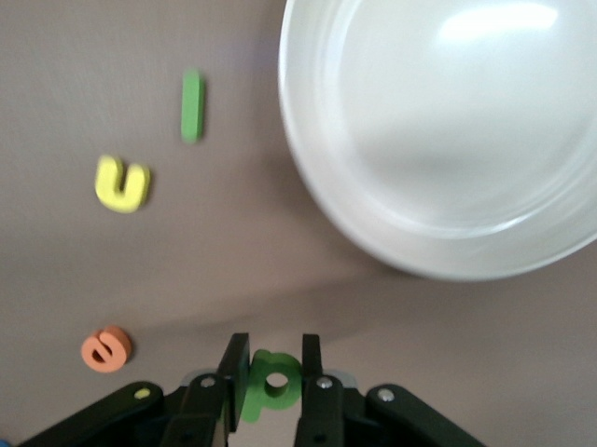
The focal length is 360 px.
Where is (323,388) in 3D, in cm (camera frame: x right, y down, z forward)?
(0.7, 5.2, 11.4)

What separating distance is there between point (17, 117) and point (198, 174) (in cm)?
9.3

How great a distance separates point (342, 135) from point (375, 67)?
0.036 meters

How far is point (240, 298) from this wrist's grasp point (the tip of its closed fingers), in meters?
0.055

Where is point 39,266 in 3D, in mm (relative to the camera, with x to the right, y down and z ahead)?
(-147, 24, 201)

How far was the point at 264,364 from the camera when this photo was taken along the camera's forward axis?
0.484 feet

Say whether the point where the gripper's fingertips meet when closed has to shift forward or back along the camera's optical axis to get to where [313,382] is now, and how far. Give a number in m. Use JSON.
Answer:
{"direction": "back", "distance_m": 0.046}

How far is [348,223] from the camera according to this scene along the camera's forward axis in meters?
0.174

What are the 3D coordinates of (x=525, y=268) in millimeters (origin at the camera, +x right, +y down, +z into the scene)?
(116, 23, 185)

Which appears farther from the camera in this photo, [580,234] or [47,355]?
[47,355]

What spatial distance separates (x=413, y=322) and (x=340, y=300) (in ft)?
0.157

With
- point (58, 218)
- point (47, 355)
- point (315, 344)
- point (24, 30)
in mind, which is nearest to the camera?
point (315, 344)

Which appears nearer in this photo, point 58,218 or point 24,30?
point 24,30

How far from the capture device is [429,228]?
196 millimetres

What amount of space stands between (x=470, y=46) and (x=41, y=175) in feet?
0.751

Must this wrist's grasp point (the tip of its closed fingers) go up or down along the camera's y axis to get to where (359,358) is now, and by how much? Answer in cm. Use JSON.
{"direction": "down", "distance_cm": 2.3}

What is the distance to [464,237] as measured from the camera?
0.642 feet

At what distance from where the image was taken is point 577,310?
221mm

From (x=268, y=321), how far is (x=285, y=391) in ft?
0.221

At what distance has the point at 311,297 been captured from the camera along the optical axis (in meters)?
0.212

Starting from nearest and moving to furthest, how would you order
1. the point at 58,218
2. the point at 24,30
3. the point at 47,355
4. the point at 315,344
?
the point at 315,344, the point at 24,30, the point at 58,218, the point at 47,355

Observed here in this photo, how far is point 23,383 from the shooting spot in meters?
0.220

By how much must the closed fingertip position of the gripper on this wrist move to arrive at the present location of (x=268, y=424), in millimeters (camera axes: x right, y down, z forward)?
(-11, 71, 71)

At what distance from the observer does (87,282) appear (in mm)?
204

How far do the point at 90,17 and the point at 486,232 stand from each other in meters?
0.228

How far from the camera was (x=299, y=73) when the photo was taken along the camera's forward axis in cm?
16.1
